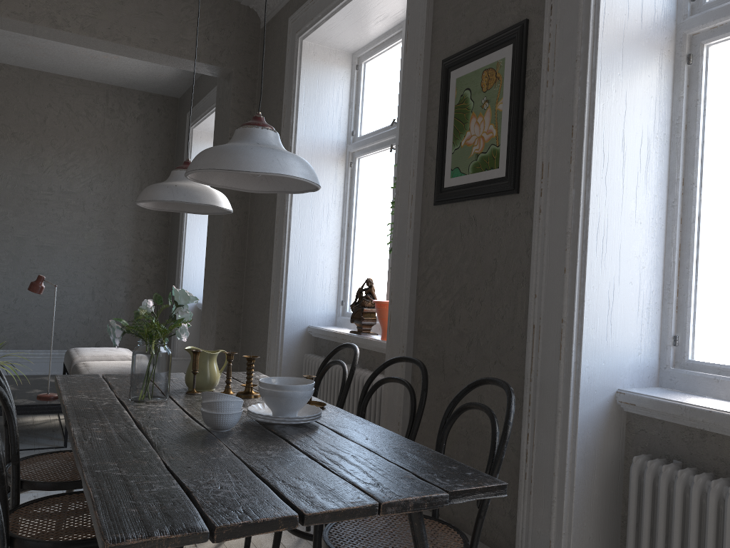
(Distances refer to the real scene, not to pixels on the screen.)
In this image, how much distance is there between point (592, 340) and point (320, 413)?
34.7 inches

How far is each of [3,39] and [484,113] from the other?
559 centimetres

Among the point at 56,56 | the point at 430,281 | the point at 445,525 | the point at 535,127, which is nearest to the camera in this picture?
the point at 445,525

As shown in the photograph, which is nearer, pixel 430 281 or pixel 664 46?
pixel 664 46

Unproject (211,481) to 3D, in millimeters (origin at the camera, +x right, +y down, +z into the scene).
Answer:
(-401, 459, 1401)

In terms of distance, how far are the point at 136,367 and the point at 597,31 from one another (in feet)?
6.16

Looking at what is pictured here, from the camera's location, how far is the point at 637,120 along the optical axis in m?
2.04

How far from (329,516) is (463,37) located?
6.53 ft

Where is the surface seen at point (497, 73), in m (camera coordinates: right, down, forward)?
(0.39, -0.75, 2.35)

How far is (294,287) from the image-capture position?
162 inches

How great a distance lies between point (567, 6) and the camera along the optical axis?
80.0 inches

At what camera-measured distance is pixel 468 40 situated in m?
2.54

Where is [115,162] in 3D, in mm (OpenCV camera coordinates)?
(-3163, -1273, 7207)

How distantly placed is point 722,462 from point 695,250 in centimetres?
68

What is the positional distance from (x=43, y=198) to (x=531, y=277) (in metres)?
6.43

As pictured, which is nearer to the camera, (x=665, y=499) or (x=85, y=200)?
(x=665, y=499)

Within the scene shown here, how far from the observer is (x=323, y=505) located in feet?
4.25

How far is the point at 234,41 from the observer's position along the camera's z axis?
4820mm

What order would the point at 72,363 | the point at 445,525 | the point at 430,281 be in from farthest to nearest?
the point at 72,363, the point at 430,281, the point at 445,525

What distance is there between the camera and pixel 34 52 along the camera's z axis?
20.5ft

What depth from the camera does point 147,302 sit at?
231 centimetres

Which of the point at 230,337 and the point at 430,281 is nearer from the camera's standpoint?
the point at 430,281

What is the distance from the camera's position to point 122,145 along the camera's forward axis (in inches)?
285
